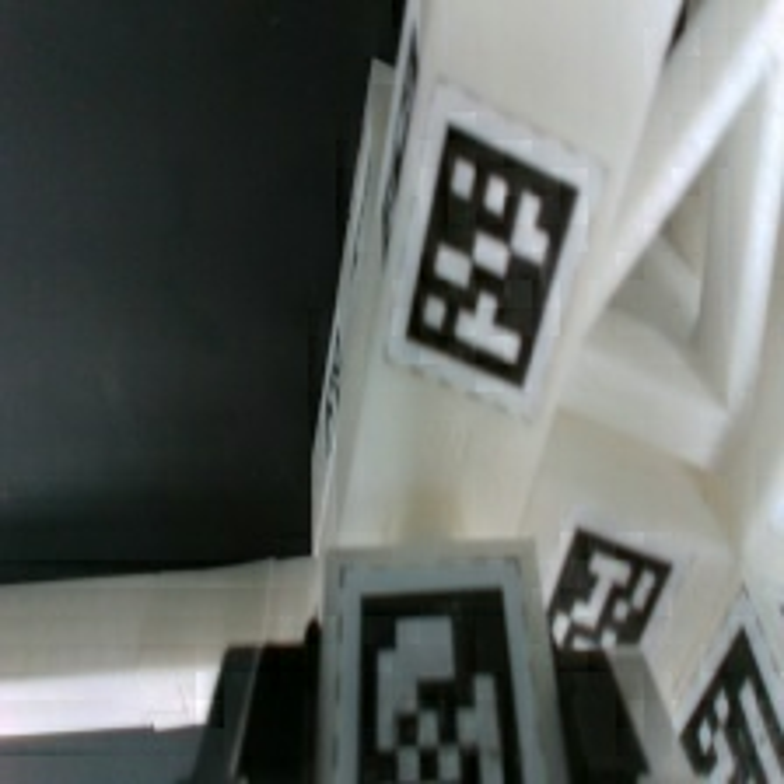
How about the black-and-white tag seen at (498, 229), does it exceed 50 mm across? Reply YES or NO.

NO

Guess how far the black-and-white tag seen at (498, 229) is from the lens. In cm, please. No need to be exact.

Measured from the camera, the black-and-white tag seen at (498, 229) is 8 cm away.

